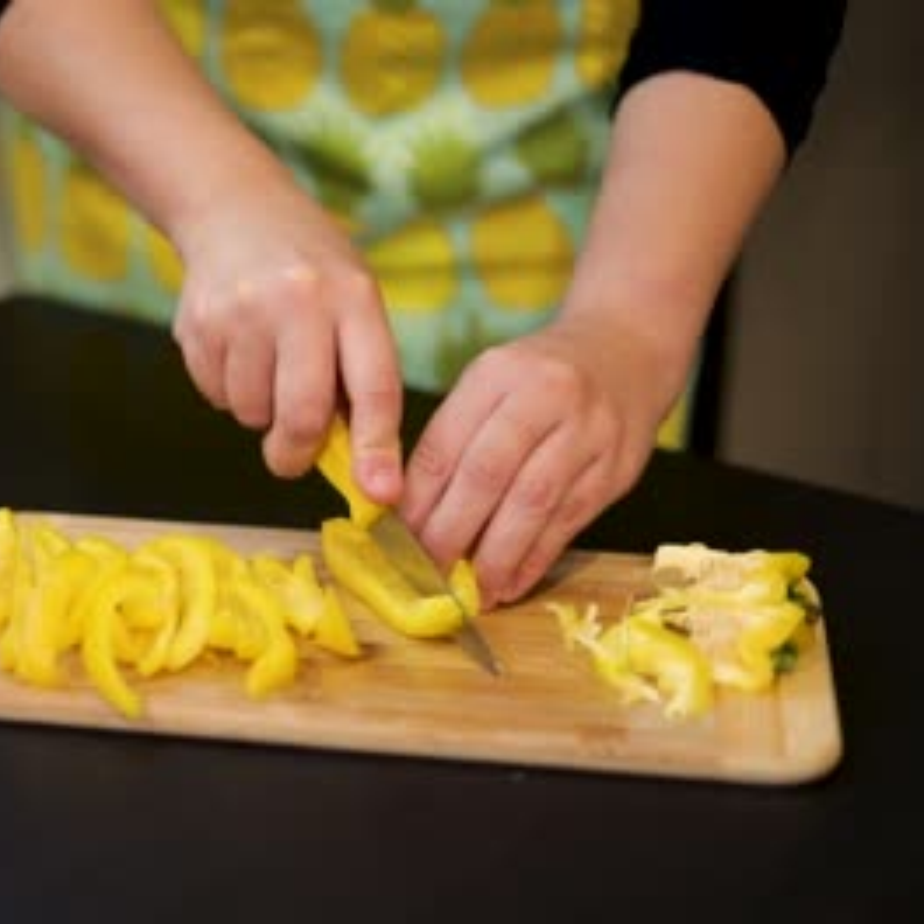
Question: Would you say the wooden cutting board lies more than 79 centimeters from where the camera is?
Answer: Yep

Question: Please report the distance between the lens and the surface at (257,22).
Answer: Looking through the camera, the surface at (257,22) is about 148.2 centimeters away.

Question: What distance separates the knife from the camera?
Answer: In this image, the depth of the knife is roughly 119.6 centimeters.

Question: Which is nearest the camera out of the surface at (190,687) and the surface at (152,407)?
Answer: Between the surface at (190,687) and the surface at (152,407), the lens is nearest to the surface at (190,687).

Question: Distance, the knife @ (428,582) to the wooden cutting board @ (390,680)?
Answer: The distance of the knife @ (428,582) from the wooden cutting board @ (390,680) is about 5.8 centimeters.

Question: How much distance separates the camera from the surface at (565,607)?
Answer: The picture puts the surface at (565,607) at a depth of 120.4 centimeters.

